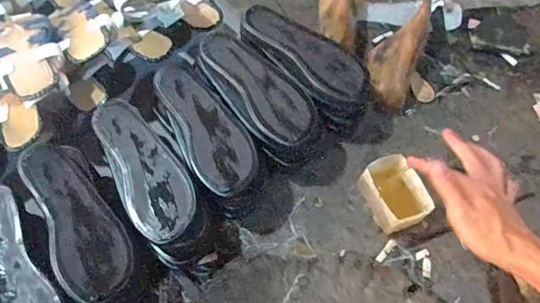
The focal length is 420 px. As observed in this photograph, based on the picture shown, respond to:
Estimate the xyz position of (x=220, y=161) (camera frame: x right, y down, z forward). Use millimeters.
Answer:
(-68, 14, 579)

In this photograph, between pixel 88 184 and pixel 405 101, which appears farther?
pixel 405 101

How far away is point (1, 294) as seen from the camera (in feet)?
1.473

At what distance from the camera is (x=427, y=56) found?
0.808m

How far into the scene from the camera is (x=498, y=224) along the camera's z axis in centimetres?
45.9

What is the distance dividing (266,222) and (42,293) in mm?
318

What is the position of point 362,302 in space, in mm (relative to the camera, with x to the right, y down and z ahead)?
(125, 205, 575)

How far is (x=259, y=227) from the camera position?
2.094 ft

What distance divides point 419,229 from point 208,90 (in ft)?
1.233

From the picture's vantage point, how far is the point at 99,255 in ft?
1.614

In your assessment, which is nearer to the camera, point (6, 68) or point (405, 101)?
point (6, 68)

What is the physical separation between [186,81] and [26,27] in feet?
0.866

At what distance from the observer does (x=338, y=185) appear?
26.69 inches

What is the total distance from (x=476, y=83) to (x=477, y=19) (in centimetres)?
15.3

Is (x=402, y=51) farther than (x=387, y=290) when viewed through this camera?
Yes

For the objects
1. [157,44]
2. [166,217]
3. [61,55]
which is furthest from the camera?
[157,44]

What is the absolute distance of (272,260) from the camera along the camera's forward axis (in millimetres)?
584

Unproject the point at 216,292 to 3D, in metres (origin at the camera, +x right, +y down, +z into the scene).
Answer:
(-0.074, 0.197, 0.576)

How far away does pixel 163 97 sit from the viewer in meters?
0.627

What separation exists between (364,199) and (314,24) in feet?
1.195

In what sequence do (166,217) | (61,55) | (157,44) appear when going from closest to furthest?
(166,217) < (61,55) < (157,44)

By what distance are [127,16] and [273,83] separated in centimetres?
29.4

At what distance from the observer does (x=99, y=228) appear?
51.2 centimetres
